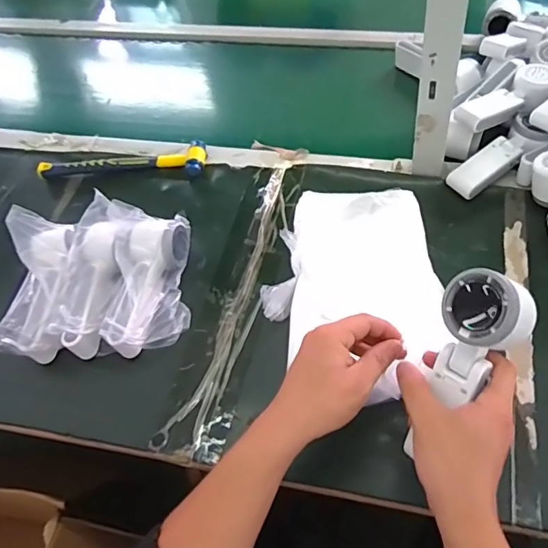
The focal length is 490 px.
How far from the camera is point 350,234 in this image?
0.55 m

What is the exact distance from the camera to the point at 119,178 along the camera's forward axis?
728mm

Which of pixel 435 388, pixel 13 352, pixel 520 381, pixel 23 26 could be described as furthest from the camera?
pixel 23 26

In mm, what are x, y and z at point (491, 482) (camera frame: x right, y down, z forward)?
(156, 149, 336)

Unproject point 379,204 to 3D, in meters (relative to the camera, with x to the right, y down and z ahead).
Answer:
(0.126, -0.082, 0.564)

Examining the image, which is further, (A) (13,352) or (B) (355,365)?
(A) (13,352)

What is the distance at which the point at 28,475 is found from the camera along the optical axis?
4.731 feet

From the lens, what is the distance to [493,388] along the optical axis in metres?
0.35

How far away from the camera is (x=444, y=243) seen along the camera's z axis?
22.43 inches

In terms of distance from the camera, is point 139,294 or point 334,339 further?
point 139,294

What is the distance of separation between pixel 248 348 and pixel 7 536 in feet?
3.25

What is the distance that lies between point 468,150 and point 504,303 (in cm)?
35.7

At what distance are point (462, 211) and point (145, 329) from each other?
0.41m

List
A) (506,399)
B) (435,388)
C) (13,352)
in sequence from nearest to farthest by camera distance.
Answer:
(506,399) < (435,388) < (13,352)

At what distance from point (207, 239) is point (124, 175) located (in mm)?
180

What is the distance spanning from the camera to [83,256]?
1.941ft

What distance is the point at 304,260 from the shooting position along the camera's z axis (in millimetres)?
544

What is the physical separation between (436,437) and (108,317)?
36.2 centimetres

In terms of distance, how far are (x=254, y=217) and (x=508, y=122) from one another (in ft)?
1.21

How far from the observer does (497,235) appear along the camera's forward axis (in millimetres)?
575

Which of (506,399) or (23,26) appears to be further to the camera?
(23,26)

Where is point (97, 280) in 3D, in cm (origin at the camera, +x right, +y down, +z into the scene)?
(-19.9, 0.7, 58.5)

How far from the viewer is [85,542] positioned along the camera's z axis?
2.584 feet
